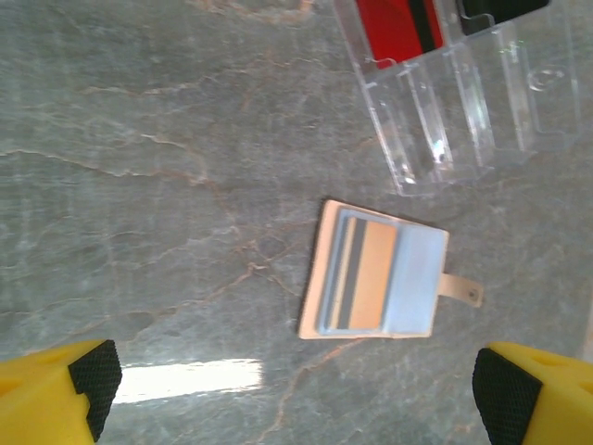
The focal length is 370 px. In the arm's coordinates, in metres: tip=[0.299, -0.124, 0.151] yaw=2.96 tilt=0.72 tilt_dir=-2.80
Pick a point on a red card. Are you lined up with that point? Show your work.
Red card: at (394, 22)
Spot straight below the gripper: (150, 264)
Error right in the image: about 0.166 m
Error up in the image: about 0.154 m
Image right, in the arm's axes = (cos(yaw), sin(yaw)) = (cos(2.96), sin(2.96)) = (-0.984, 0.181)
Image up, in the arm's axes = (-sin(yaw), cos(yaw)) = (-0.181, -0.984)
Move = error right * image right + error up * image up = 0.166 * (-0.984, 0.181) + 0.154 * (-0.181, -0.984) = (-0.191, -0.121) m
Target = tip + move = (0.299, -0.124) + (-0.191, -0.121) = (0.108, -0.245) m
Distance to move = sqrt((-0.191)^2 + (-0.121)^2) = 0.226 m
Lined up (within 0.02 m)? 0.226 >= 0.02, so no
